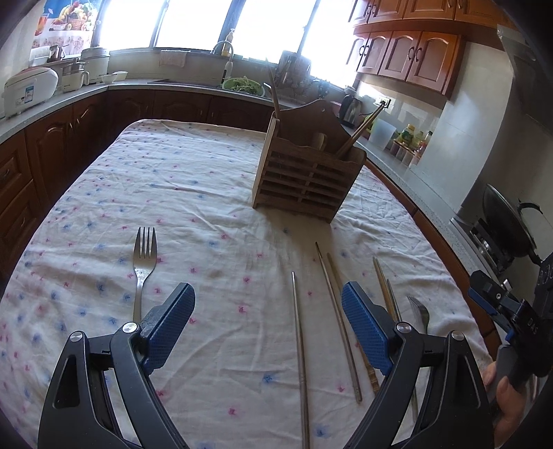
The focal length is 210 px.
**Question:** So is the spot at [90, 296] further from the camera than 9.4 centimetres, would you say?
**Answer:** yes

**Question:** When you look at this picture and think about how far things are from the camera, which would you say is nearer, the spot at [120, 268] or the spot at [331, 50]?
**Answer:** the spot at [120, 268]

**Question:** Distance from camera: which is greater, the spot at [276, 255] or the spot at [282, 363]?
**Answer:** the spot at [276, 255]

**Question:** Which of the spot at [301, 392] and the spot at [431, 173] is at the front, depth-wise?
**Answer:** the spot at [301, 392]

